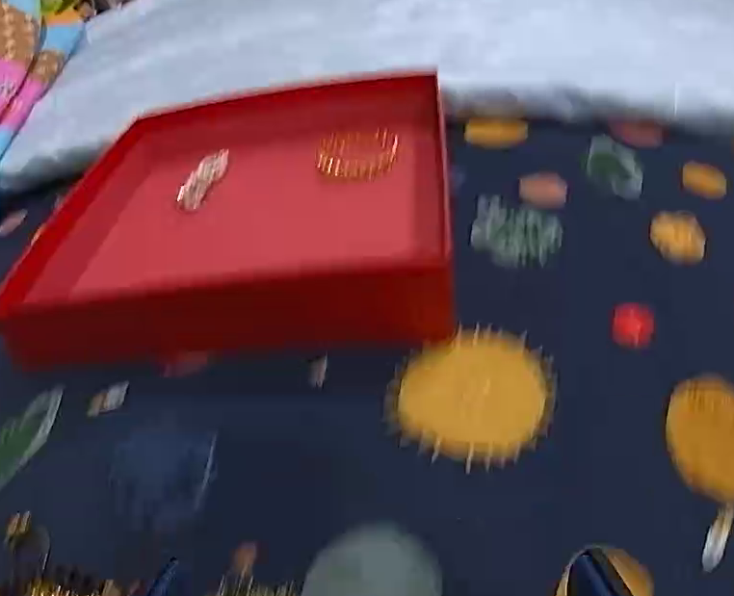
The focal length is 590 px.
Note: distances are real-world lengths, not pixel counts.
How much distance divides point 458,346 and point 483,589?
4.53 inches

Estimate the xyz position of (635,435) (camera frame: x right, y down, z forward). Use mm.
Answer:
(108, 52, 218)

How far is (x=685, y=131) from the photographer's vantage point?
1.358 ft

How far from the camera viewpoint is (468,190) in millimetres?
372

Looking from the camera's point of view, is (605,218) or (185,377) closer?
(185,377)

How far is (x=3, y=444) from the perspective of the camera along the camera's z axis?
26.4cm

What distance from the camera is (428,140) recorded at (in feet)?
1.413

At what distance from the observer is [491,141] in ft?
1.378

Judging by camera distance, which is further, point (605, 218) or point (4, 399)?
point (605, 218)

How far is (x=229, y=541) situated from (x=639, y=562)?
0.499 ft

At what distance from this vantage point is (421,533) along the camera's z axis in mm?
201

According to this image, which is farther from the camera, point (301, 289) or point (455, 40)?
point (455, 40)

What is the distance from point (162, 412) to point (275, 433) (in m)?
0.057

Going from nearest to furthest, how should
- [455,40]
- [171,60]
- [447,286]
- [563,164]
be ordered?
1. [447,286]
2. [563,164]
3. [455,40]
4. [171,60]

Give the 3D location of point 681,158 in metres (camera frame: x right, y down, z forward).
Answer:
(0.227, -0.112, 0.389)

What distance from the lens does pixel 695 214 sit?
33.4cm

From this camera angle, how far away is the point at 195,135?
0.458 m

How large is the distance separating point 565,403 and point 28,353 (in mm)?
275

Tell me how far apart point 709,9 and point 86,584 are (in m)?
0.904

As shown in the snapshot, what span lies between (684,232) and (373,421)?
222mm

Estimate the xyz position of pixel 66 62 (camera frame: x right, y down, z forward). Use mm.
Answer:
(-411, -347, 715)

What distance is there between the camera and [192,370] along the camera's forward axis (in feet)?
0.914

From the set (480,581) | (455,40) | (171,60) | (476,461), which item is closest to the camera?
(480,581)
